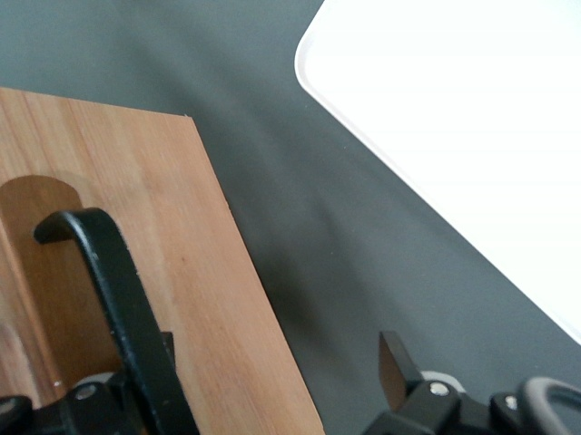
Input: Would you say the point at [69, 288] lies more than 30 centimetres from where the camera is?
Output: no
Input: closer to camera: the point at [378, 143] or the point at [17, 265]?
Output: point at [17, 265]
Input: closer one? the handle at [113, 281] / the point at [23, 126]
Output: handle at [113, 281]
